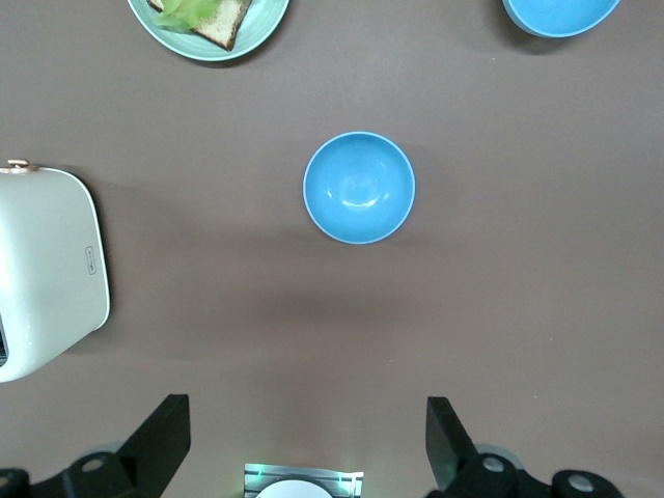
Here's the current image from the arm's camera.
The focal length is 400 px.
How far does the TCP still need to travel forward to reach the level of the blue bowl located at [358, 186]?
That'd be 374 millimetres.
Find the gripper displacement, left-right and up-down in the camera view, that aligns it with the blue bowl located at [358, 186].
Shift 40 millimetres right and 118 millimetres up.
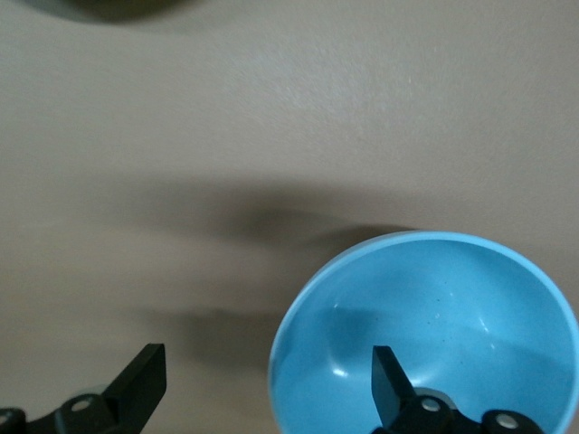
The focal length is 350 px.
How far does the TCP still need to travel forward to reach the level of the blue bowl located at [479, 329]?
That'd be 20 millimetres.
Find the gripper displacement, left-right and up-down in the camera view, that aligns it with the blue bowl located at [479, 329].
Shift 109 millimetres right and 3 millimetres up.
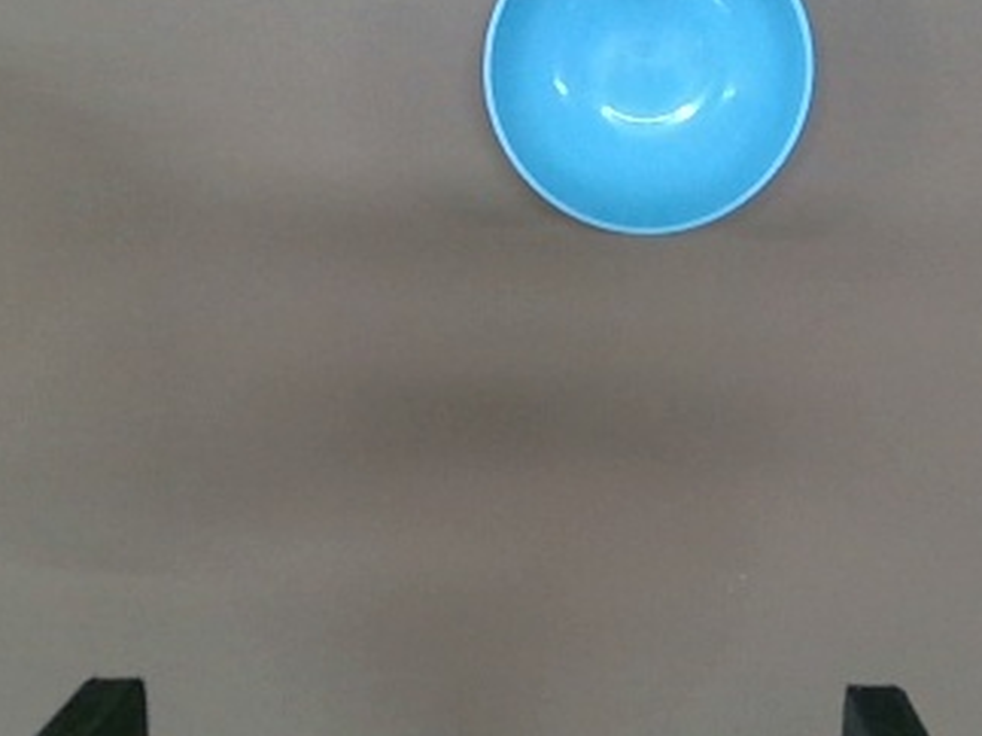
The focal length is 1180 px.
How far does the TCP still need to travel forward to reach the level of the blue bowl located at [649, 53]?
That'd be 370 millimetres.
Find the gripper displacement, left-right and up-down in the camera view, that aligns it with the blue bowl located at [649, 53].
Shift 42 millimetres right and 124 millimetres up.
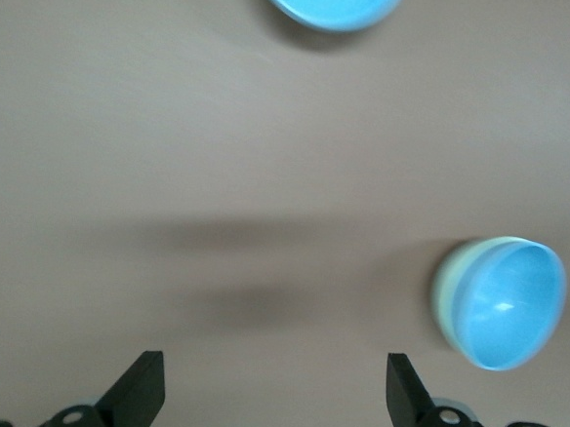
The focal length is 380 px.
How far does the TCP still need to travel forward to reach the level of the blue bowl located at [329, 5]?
That'd be 193 millimetres.
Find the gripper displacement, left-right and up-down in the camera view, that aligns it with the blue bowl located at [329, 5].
Shift 36 millimetres right and 237 millimetres up.
